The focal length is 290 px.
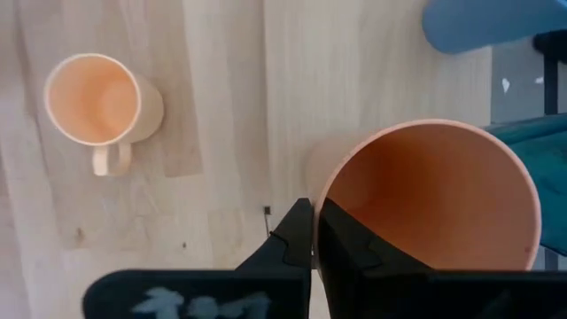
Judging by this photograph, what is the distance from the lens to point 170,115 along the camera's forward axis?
36.3 centimetres

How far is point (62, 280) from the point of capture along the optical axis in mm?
363

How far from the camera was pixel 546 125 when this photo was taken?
175 mm

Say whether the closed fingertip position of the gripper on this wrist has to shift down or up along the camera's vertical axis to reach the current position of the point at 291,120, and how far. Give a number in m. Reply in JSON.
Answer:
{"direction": "up", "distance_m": 0.051}

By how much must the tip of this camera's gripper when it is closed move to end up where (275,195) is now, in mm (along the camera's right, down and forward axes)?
(-18, 10, 128)

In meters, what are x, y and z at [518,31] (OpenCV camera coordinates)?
(0.145, -0.081, 0.176)

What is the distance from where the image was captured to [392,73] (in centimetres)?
23.9

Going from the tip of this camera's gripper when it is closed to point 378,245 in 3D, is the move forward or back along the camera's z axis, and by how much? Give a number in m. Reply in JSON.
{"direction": "back", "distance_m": 0.042}

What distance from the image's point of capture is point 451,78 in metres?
0.244

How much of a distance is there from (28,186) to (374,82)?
0.420 m

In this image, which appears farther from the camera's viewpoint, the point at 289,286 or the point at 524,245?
the point at 524,245

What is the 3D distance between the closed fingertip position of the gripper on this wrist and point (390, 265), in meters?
0.052

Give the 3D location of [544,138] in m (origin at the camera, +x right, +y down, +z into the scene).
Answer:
(0.159, -0.014, 0.174)

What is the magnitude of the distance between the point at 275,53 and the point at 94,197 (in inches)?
11.79

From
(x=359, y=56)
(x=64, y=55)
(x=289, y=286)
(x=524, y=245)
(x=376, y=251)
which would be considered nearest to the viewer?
(x=289, y=286)

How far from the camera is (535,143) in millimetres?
175

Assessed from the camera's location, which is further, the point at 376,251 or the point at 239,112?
the point at 239,112

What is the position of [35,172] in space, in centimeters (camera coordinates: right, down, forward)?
(-30.9, 1.4, 35.0)

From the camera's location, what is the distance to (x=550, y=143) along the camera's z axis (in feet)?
0.549

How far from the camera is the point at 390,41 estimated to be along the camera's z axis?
0.775 ft

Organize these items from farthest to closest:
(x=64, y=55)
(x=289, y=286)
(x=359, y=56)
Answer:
(x=64, y=55), (x=359, y=56), (x=289, y=286)

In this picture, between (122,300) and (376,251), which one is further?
(376,251)

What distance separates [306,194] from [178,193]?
204 mm

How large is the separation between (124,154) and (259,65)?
196 mm

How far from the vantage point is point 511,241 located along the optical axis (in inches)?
4.07

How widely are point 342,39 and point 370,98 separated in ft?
0.176

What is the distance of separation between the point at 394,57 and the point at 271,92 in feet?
0.353
